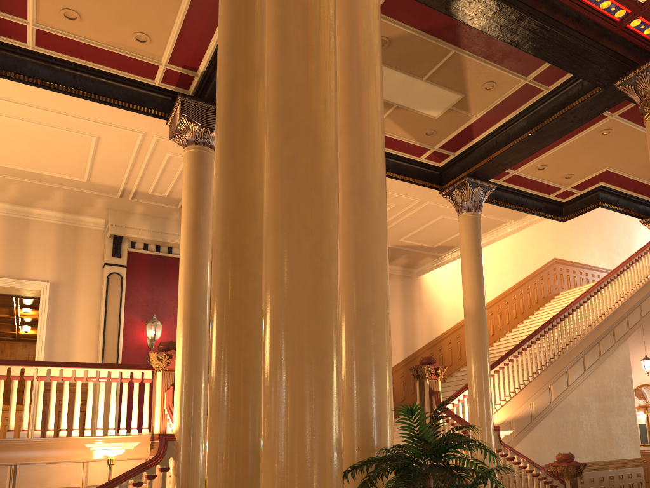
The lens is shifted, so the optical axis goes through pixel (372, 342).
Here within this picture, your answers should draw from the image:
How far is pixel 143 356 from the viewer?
1043 cm

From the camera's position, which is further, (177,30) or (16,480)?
(16,480)

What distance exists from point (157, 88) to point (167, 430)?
415 centimetres

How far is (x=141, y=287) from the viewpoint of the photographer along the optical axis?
10.6 meters

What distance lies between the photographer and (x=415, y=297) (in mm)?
14393

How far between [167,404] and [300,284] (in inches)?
203

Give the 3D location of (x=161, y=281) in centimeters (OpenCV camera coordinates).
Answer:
(-408, -119, 1083)

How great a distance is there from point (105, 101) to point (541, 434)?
896cm

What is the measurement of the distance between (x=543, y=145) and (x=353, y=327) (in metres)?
5.59

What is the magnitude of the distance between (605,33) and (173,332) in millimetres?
8559

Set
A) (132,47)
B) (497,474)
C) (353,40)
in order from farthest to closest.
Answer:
(497,474) > (132,47) > (353,40)

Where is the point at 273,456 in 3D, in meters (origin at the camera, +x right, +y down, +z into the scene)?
(-0.38, 0.46, 2.23)

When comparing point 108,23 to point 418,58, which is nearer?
point 108,23

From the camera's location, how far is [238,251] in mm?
3097

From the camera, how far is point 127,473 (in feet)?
18.4

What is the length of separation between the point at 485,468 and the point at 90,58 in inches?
244

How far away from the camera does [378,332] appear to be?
348 cm

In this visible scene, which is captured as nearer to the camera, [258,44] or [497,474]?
[258,44]

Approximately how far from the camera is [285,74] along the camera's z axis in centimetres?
251

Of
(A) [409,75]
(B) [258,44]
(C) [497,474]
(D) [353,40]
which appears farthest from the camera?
(C) [497,474]

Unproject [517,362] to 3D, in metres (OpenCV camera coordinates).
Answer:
(3.44, 0.46, 12.71)

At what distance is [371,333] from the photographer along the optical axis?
136 inches

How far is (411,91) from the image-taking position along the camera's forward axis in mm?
6905
